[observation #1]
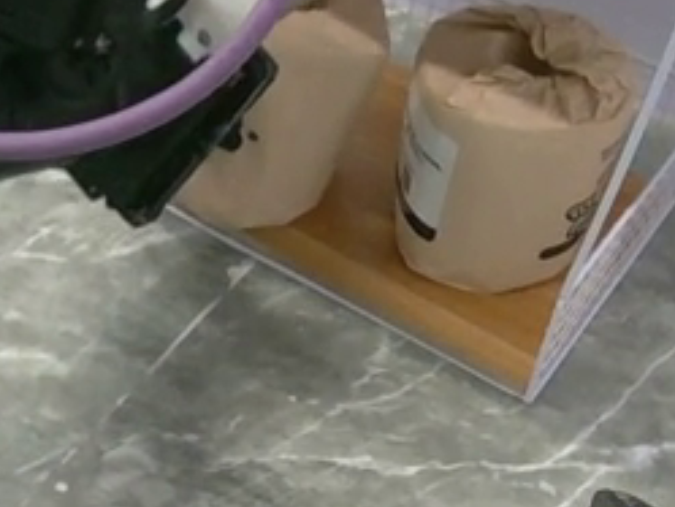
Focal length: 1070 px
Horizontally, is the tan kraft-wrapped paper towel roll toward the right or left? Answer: Right.
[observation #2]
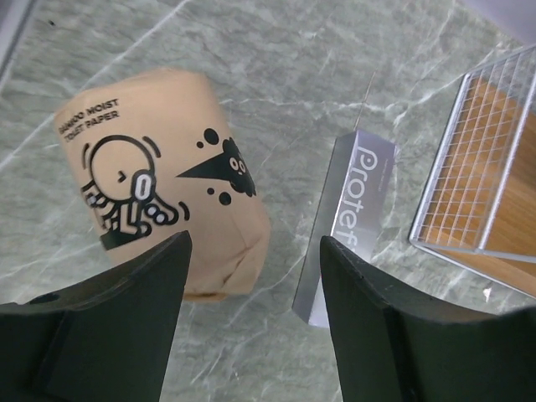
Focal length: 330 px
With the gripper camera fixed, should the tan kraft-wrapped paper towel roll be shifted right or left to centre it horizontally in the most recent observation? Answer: Right.
